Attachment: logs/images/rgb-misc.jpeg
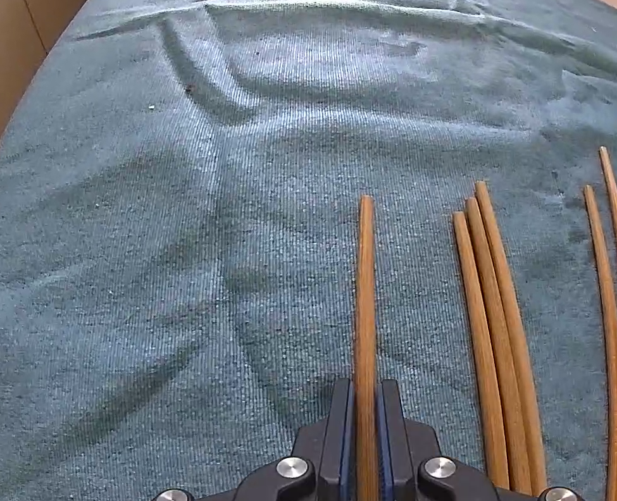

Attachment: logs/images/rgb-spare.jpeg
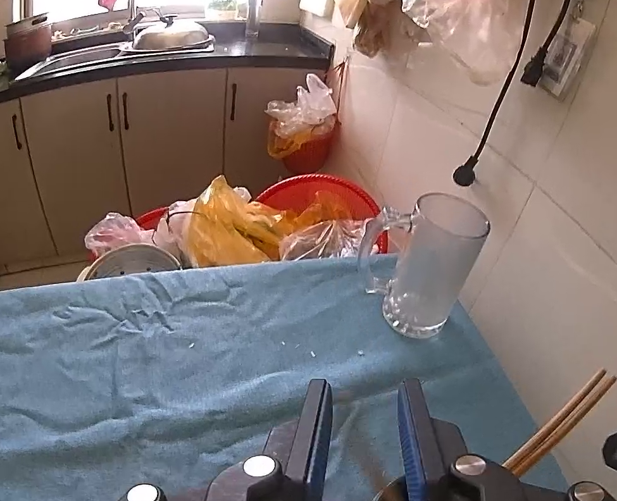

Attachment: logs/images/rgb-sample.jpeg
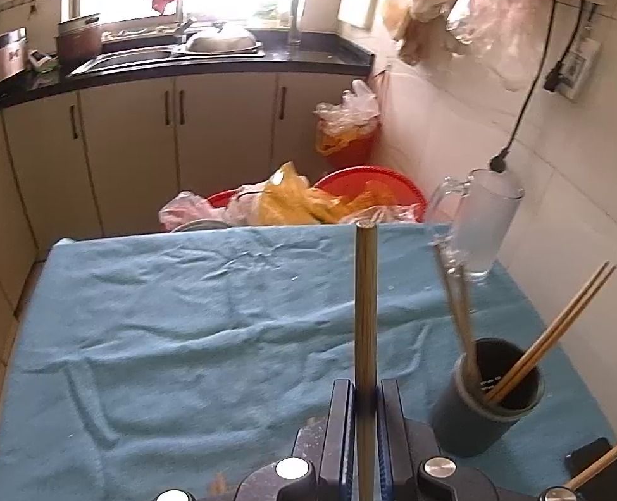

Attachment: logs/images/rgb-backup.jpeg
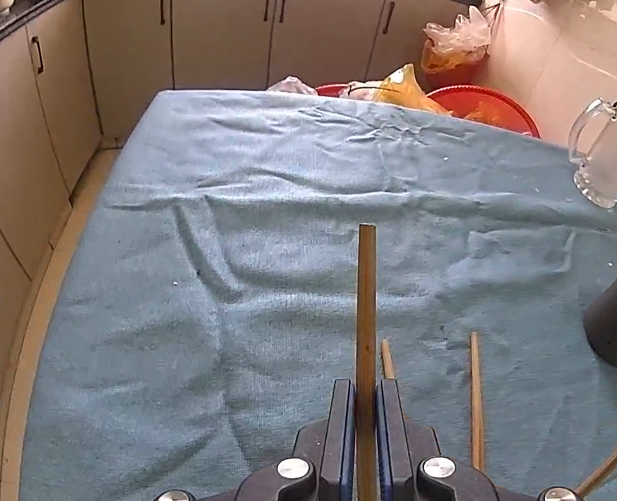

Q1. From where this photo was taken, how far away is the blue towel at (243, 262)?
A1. 11.8 inches

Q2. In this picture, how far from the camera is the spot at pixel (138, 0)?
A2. 41.7 inches

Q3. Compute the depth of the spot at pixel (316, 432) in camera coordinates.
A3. 3.6 inches

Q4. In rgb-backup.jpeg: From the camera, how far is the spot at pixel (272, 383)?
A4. 9.4 inches

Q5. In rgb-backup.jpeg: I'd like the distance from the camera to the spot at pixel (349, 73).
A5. 53.3 inches

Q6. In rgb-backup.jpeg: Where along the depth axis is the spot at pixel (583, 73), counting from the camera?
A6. 25.9 inches

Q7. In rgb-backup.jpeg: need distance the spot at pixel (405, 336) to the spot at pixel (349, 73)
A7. 51.4 inches

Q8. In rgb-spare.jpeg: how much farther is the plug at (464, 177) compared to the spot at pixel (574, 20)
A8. 9.3 inches

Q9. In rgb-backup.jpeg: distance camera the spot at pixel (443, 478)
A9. 2.7 inches

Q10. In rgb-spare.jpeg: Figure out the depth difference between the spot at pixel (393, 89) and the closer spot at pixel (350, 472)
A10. 20.9 inches

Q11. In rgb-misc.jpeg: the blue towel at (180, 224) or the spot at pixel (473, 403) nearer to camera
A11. the spot at pixel (473, 403)

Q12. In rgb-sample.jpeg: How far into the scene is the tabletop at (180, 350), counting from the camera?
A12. 15.5 inches

